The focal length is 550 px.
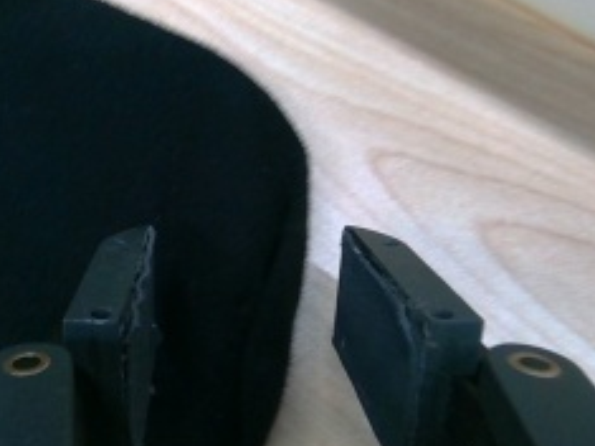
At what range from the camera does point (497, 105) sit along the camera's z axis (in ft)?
0.459

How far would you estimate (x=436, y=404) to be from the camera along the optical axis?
2.99 inches

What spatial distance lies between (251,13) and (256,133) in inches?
1.31

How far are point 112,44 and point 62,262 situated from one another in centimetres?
6.2

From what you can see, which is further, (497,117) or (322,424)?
(497,117)

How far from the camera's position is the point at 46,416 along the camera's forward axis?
5.6 cm

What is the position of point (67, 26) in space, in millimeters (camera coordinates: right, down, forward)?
(-60, -52, 137)

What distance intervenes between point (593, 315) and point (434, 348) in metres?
0.072

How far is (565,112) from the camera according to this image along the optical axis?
141 mm

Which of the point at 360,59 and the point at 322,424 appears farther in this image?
the point at 360,59

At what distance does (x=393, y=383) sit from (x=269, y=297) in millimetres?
47

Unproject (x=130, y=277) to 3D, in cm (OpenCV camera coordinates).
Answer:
(-2.5, 0.8, 7.9)

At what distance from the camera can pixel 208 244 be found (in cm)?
12.5

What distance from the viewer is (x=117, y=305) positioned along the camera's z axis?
0.233 feet

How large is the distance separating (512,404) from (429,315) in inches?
0.54

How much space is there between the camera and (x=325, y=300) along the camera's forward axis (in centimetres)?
12.5

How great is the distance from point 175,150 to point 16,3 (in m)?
0.062

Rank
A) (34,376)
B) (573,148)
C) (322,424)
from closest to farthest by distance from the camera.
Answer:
1. (34,376)
2. (322,424)
3. (573,148)

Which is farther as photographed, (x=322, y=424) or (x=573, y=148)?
(x=573, y=148)

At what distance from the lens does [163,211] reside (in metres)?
0.127

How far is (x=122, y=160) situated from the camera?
0.426 ft

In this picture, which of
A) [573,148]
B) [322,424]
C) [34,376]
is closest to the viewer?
[34,376]

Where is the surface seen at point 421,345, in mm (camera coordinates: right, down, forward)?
(15, 16, 74)
